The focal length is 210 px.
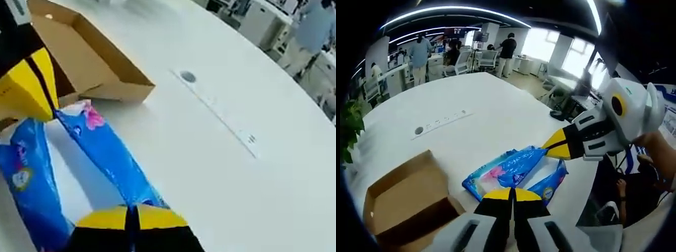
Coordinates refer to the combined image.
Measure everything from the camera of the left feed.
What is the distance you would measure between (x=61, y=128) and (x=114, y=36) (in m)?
0.457

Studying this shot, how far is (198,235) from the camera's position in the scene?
284 millimetres

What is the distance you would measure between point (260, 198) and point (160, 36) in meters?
0.516

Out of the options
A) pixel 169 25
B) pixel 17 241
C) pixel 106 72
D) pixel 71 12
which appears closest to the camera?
pixel 17 241

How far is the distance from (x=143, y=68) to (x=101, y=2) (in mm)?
400

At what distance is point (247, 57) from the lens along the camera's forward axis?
752mm

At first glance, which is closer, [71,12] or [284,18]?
[71,12]

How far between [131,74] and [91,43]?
0.139 m

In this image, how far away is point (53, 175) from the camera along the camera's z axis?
11.4 cm

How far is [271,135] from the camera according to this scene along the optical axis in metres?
0.496

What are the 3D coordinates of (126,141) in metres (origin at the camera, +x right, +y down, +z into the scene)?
(-0.067, 0.025, 0.338)

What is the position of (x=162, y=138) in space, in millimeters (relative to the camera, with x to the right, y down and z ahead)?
(-9, 23, 368)

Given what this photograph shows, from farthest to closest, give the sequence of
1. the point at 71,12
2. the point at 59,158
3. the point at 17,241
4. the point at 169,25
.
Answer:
the point at 169,25 → the point at 71,12 → the point at 17,241 → the point at 59,158

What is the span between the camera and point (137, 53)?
50.6 centimetres

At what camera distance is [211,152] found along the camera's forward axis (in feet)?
1.281

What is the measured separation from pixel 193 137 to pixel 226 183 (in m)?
0.106

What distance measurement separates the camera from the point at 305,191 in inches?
16.67

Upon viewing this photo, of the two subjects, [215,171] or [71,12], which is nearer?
[215,171]

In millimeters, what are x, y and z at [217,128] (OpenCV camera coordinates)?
(102, 7, 436)

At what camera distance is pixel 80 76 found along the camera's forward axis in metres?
0.291

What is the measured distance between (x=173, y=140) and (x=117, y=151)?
235mm

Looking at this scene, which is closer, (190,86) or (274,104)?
(190,86)

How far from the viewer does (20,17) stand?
10.6 centimetres
